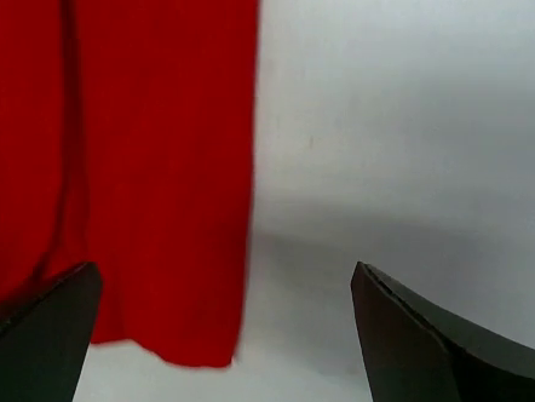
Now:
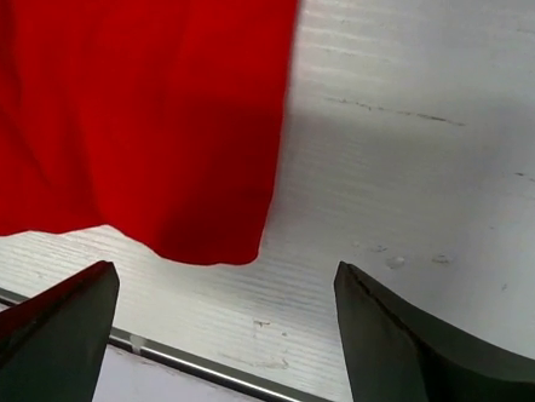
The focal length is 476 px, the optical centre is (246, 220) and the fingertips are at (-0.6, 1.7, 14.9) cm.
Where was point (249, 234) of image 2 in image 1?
[224, 334]
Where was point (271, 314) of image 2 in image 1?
out of view
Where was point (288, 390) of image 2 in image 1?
out of view
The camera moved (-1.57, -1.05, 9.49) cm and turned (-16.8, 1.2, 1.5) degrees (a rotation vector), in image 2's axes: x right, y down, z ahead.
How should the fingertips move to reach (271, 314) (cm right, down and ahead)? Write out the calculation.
Match in image 1: out of view, so can't triangulate
Estimated depth ≈ 20.3 cm
Right of the camera = (x - centre x) × depth / focal length = (271 - 246) × 20.3 / 476 = 1.1 cm
Down from the camera = (y - centre y) × depth / focal length = (314 - 220) × 20.3 / 476 = 4.0 cm
Offset = (right, down, depth) - fingertips = (1.1, 4.0, 20.3) - (-0.6, 1.7, 14.9) = (1.7, 2.3, 5.4) cm
Between the fingers? no
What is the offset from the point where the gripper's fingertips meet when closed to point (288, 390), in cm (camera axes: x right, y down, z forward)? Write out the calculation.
Match in image 1: out of view, so can't triangulate
Estimated depth ≈ 23.5 cm
Right of the camera = (x - centre x) × depth / focal length = (288 - 246) × 23.5 / 476 = 2.1 cm
Down from the camera = (y - centre y) × depth / focal length = (390 - 220) × 23.5 / 476 = 8.4 cm
Offset = (right, down, depth) - fingertips = (2.1, 8.4, 23.5) - (-0.6, 1.7, 14.9) = (2.7, 6.7, 8.6) cm
Between the fingers? no
